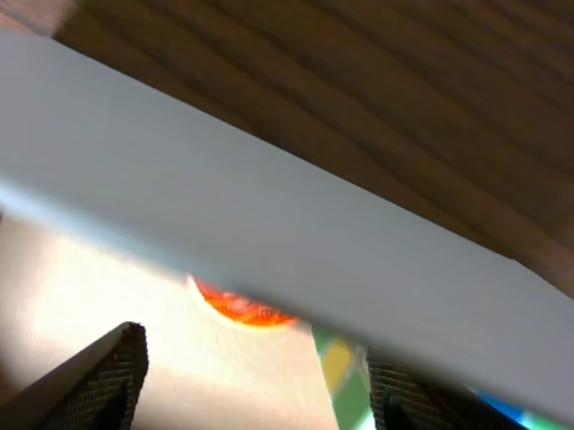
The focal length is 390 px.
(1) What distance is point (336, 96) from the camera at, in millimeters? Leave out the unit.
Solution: 131
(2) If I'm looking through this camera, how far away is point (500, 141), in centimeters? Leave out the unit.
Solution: 14.3
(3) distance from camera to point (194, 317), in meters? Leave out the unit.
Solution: 0.153
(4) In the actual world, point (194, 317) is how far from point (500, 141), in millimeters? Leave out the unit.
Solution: 131
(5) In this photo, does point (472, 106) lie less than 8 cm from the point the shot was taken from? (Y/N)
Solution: N
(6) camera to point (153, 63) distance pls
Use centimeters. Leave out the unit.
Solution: 12.1
